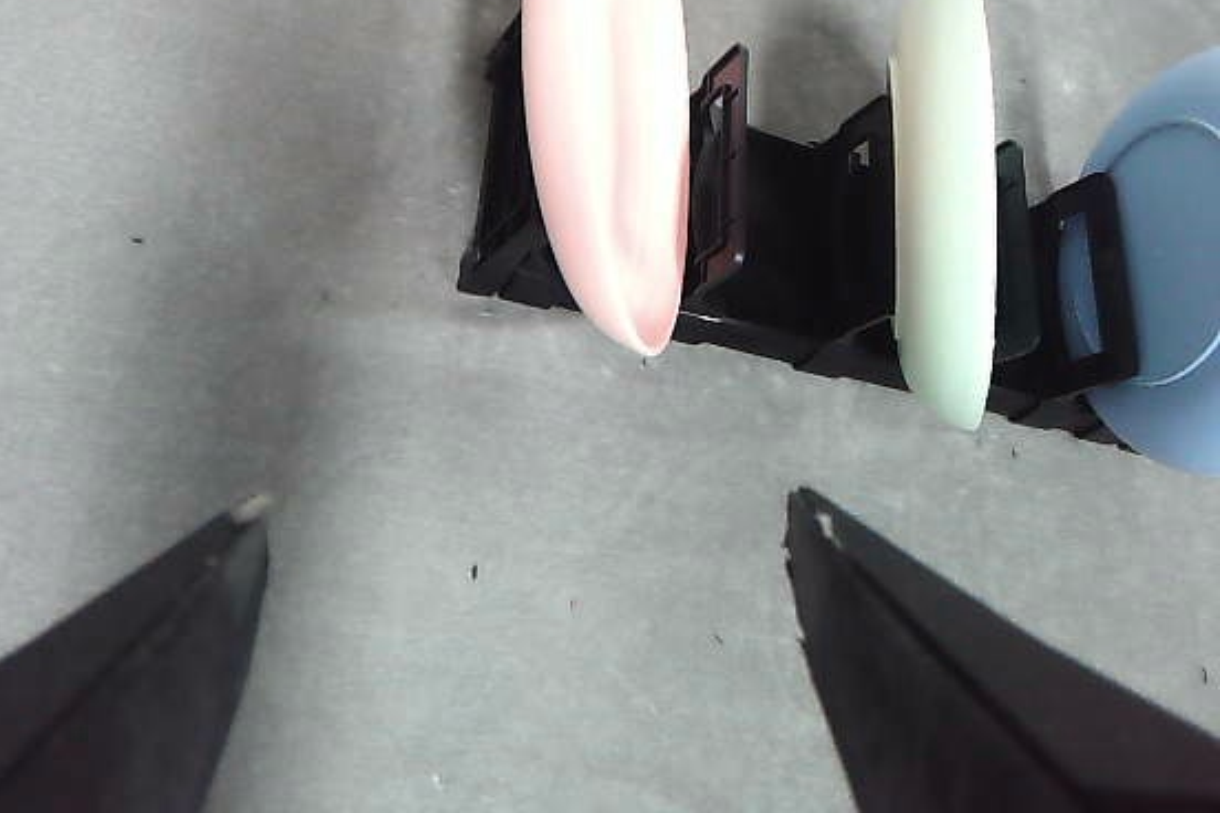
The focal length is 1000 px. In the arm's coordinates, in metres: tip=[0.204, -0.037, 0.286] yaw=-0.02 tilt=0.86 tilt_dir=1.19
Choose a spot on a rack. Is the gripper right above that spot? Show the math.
Rack: pixel (803, 264)
Going straight down, the gripper lands at: (240, 673)
Gap right in the picture ≈ 0.243 m
Gap up in the picture ≈ 0.190 m
Picture right, in the arm's axes = (cos(yaw), sin(yaw)) = (cos(-0.02), sin(-0.02)) = (1.000, -0.020)
Picture up, in the arm's axes = (-sin(yaw), cos(yaw)) = (0.020, 1.000)
Move = gap right × picture right + gap up × picture up = 0.243 × (1.000, -0.020) + 0.190 × (0.020, 1.000) = (0.247, 0.185) m
Goal = tip + move = (0.204, -0.037) + (0.247, 0.185) = (0.451, 0.148) m
Distance to move = √(0.247² + 0.185²) = 0.309 m
Lined up (within 0.02 m)? 0.309 ≥ 0.02, so no
